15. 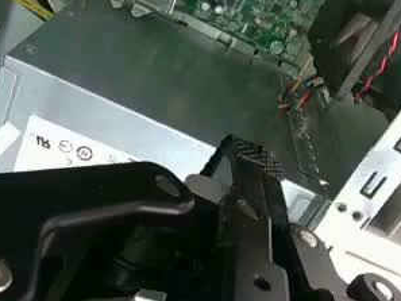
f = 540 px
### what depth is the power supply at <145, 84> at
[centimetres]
24.0 centimeters or so.

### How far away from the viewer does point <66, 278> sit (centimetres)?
About 9.9 centimeters from the camera.

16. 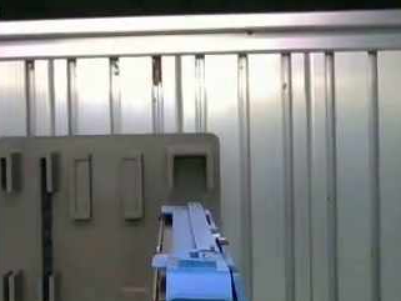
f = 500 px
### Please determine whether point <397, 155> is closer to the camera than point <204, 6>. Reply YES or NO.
YES

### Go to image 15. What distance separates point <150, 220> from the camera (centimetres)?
10.7 centimeters, roughly.

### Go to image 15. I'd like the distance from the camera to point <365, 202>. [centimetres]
It's roughly 20.9 centimeters from the lens.

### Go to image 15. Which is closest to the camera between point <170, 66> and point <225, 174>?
Going with point <225, 174>.

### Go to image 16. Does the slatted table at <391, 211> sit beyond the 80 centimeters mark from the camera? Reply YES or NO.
NO

